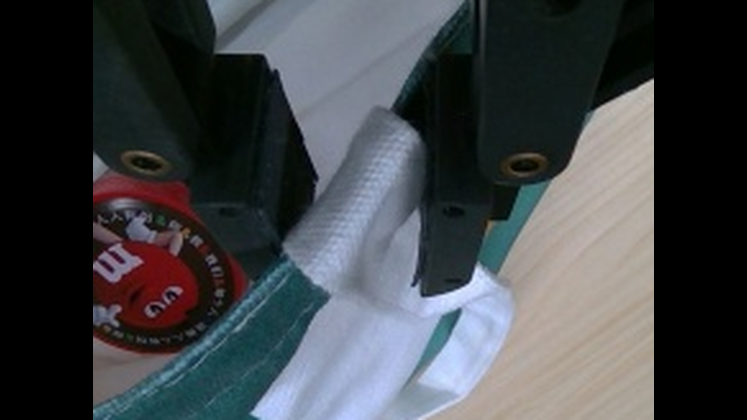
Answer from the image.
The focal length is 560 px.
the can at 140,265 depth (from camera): 18.4 cm
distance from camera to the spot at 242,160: 8.3 cm
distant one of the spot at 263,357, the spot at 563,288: The spot at 563,288
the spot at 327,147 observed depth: 24.7 cm
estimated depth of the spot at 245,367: 9.9 cm
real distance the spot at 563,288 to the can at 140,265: 20.3 cm
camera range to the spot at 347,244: 9.2 cm
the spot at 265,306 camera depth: 9.3 cm
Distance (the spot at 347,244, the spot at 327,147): 15.9 cm
